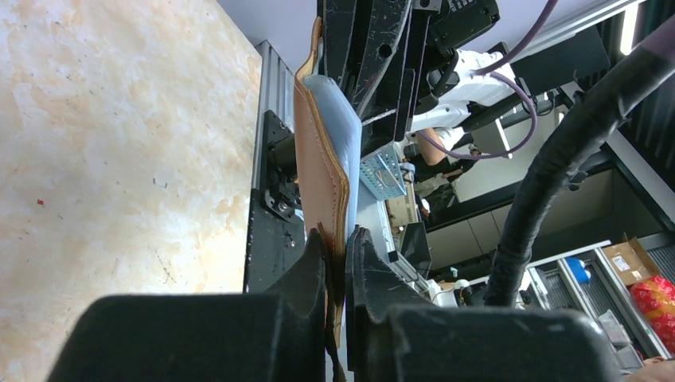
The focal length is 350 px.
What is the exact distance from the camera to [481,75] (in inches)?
17.19

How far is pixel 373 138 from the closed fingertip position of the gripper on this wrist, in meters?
0.107

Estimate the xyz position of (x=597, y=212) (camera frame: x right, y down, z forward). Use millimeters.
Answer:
(3128, 268, 4187)

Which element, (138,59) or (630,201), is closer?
(138,59)

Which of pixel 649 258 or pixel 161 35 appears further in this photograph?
pixel 649 258

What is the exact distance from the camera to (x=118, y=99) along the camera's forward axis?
31.2 cm

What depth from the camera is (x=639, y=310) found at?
10.131 ft

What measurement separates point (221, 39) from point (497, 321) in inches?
23.78

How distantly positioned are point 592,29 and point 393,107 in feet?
3.021

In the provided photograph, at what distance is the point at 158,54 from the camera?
386 mm

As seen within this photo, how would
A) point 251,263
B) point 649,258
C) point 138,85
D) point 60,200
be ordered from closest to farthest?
1. point 60,200
2. point 138,85
3. point 251,263
4. point 649,258

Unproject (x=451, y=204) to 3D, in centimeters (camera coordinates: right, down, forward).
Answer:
(168.3, 20.3, 533.7)

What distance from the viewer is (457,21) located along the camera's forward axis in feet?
0.880

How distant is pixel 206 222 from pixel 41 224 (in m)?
0.148

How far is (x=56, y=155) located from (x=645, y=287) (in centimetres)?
421.5

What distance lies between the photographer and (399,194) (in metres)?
0.980

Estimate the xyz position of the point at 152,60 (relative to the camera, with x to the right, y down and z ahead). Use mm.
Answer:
(-210, -143, 375)

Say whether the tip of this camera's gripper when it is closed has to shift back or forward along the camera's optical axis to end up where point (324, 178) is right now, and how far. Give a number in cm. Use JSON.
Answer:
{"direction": "back", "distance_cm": 2.7}

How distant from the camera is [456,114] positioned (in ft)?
1.709

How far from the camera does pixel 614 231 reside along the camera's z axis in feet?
12.954

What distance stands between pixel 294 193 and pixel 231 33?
296 mm

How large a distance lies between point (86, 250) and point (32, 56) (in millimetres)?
154

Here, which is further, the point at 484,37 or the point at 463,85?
the point at 484,37

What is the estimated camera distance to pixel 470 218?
16.499ft

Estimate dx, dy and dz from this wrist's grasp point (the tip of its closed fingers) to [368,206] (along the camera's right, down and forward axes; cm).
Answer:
(6.5, 2.1, 75.9)

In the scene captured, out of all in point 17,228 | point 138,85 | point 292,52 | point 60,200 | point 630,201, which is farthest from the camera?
point 630,201

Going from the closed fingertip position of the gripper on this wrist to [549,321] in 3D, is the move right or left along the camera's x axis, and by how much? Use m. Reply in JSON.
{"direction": "right", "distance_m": 0.020}
